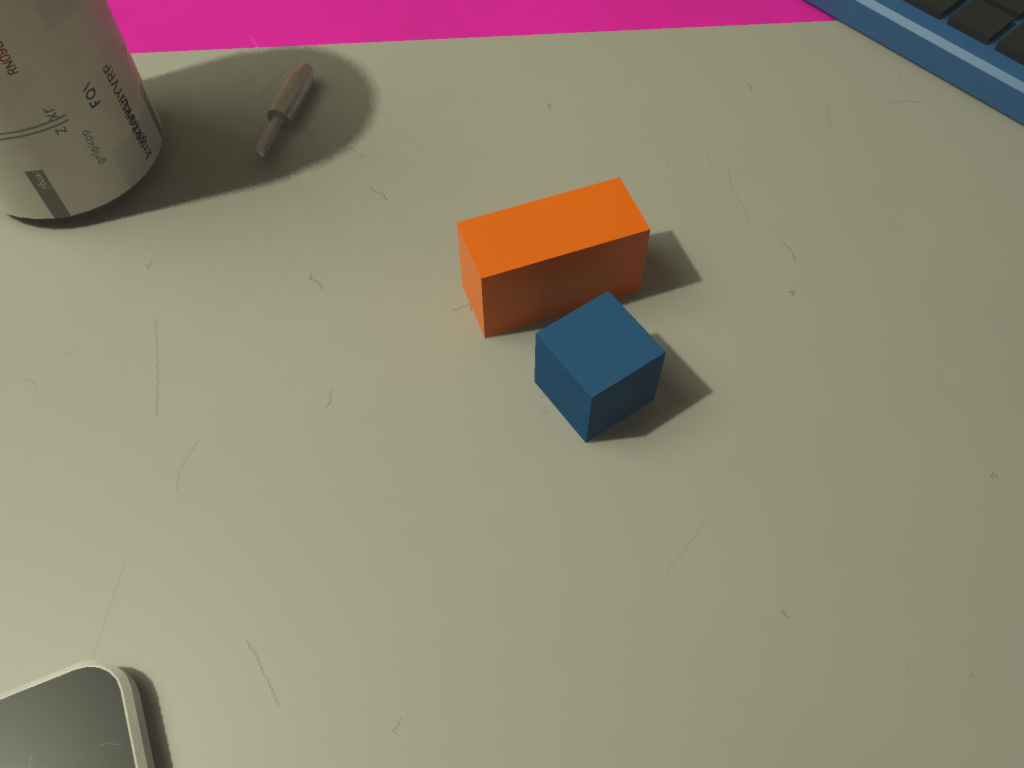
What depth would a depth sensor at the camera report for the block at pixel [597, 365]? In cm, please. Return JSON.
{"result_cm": 22.8}

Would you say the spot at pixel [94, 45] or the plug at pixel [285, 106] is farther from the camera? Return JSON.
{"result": "plug at pixel [285, 106]"}

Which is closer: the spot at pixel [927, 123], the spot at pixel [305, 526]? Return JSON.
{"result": "spot at pixel [305, 526]"}

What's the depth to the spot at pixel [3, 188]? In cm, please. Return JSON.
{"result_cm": 27.0}

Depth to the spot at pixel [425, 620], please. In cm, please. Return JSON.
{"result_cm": 21.9}

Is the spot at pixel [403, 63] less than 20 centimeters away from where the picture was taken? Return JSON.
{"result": false}

